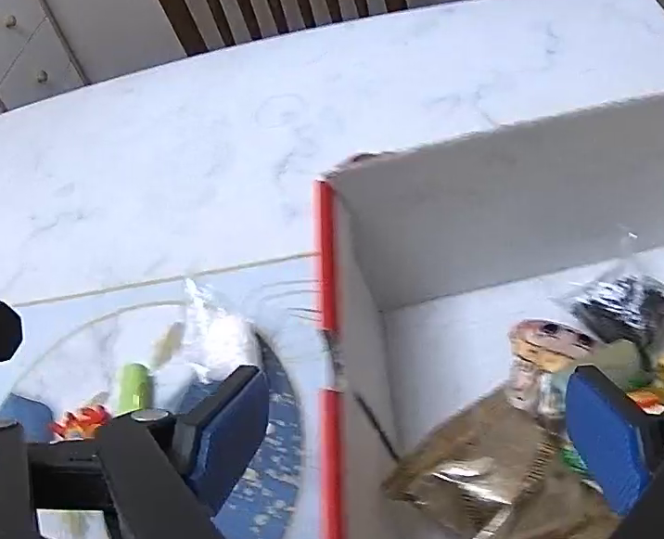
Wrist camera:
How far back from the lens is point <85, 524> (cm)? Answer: 37.2 centimetres
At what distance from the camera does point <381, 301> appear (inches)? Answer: 15.8 inches
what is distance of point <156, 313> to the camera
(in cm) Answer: 47.1 centimetres
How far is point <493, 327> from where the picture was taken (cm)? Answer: 37.9 centimetres
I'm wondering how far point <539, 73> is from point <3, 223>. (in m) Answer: 0.501 metres
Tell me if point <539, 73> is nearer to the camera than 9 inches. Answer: no
